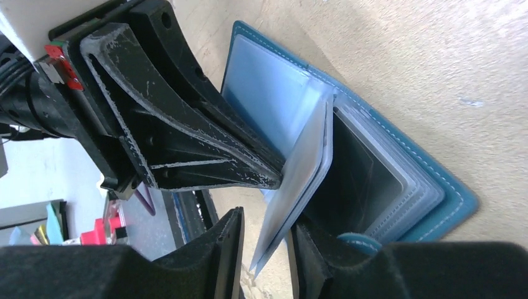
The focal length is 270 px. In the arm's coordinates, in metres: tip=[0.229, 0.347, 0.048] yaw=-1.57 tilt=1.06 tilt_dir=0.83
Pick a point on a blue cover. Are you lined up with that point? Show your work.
Blue cover: at (311, 83)
Where the gripper would land if lowered straight down: (313, 206)
Gap right in the picture ≈ 0.008 m
Gap up in the picture ≈ 0.073 m
Picture right, in the arm's axes = (cos(yaw), sin(yaw)) = (cos(-1.57), sin(-1.57)) = (0.001, -1.000)
Picture up, in the arm's axes = (-sin(yaw), cos(yaw)) = (1.000, 0.001)
Move = gap right × picture right + gap up × picture up = 0.008 × (0.001, -1.000) + 0.073 × (1.000, 0.001) = (0.073, -0.008) m
Goal = tip + move = (0.229, 0.347) + (0.073, -0.008) = (0.302, 0.339) m
Distance to move = √(0.073² + (-0.008)²) = 0.073 m
Lined up (within 0.02 m)? 0.073 ≥ 0.02, so no
